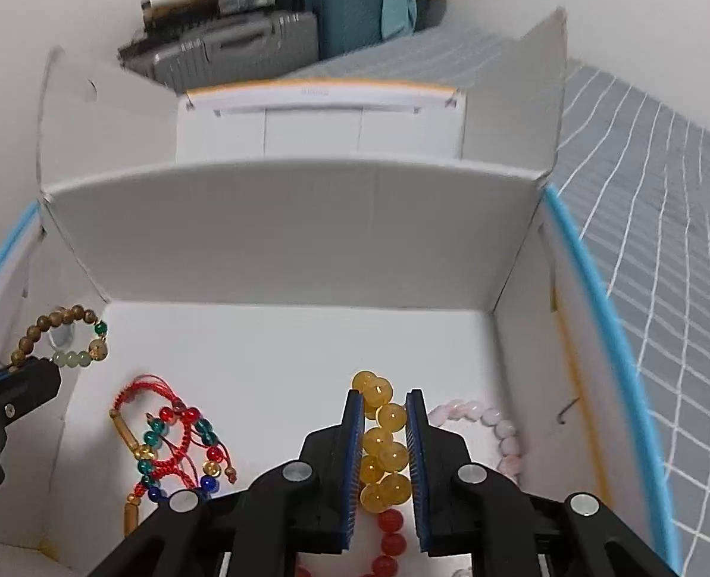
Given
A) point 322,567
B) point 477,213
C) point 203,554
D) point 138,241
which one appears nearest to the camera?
point 203,554

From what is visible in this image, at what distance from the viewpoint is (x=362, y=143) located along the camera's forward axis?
38.8 cm

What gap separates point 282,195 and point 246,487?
166 mm

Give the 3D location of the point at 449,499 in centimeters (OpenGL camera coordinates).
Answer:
(2.0, -4.5, -6.7)

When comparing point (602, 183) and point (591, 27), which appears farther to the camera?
point (591, 27)

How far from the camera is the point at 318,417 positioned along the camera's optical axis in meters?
0.211

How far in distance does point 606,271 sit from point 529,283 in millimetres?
181

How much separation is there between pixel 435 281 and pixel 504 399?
91 millimetres

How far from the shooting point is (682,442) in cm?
17.5

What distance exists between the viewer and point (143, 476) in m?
0.174

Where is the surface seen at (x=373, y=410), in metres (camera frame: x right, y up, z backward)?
(0.006, -0.040, -0.116)

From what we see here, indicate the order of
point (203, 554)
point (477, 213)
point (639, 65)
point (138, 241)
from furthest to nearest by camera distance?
1. point (639, 65)
2. point (138, 241)
3. point (477, 213)
4. point (203, 554)

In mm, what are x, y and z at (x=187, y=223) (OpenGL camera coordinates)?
(-105, 42, -211)

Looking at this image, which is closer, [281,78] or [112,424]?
[112,424]

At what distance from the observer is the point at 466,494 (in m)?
0.066

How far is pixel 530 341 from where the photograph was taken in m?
0.190

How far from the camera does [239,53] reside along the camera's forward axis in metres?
0.639

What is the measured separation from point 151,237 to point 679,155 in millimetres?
961

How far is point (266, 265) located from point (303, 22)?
30.75 inches

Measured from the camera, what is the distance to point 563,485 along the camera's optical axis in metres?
0.132

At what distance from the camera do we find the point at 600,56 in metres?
0.727

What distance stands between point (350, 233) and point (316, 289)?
0.055m

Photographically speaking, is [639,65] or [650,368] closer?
[650,368]
